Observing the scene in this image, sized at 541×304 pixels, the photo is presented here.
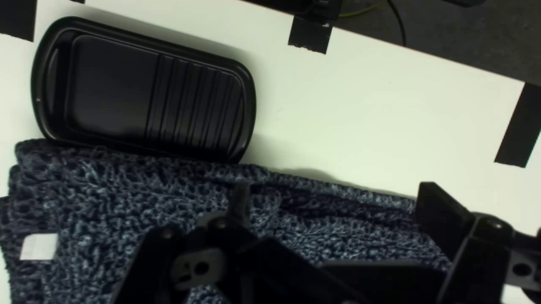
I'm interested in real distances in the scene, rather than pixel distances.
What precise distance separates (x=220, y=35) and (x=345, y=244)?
33.0 cm

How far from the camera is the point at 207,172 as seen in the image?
0.37 metres

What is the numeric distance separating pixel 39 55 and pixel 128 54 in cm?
9.4

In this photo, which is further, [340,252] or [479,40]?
[479,40]

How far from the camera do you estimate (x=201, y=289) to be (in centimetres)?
39.2

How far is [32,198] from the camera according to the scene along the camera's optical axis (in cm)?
35.0

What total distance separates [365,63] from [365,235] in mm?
239

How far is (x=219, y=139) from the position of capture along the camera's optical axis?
415mm

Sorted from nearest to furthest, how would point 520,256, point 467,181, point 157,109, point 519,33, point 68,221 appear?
point 520,256, point 68,221, point 157,109, point 467,181, point 519,33

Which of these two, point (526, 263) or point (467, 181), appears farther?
point (467, 181)

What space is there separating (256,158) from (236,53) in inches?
5.68

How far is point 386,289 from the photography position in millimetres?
86

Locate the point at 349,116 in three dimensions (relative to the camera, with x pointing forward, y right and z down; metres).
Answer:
(0.428, 0.107, -0.050)

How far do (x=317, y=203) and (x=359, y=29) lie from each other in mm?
1017

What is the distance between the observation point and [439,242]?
137mm

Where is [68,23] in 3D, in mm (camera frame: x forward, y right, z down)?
(352, -231, -146)

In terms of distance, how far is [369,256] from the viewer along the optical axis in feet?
1.46

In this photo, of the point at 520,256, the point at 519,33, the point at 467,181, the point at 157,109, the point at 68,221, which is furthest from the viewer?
the point at 519,33

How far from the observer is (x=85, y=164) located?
34.9 centimetres

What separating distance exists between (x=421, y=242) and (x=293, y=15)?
354mm

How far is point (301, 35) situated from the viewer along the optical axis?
1.307ft

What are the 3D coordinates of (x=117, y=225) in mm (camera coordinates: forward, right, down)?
(363, -181, 86)

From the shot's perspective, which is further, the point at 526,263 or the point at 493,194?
the point at 493,194
